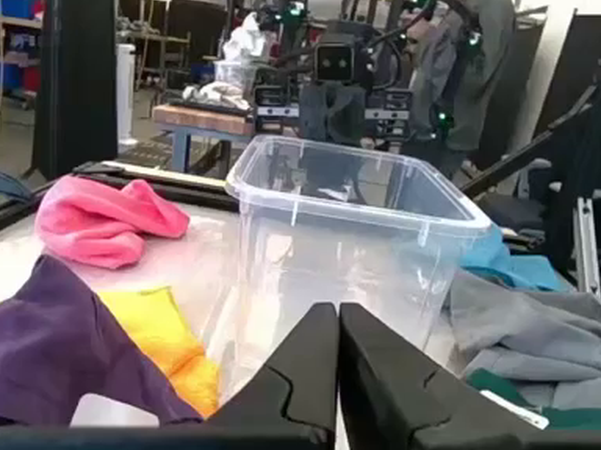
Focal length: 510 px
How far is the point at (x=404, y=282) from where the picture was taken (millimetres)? 364 mm
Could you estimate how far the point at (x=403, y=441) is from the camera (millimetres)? 63 mm
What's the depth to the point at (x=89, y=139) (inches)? 138 in
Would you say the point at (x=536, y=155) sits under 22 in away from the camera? no
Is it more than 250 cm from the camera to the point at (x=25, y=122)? yes
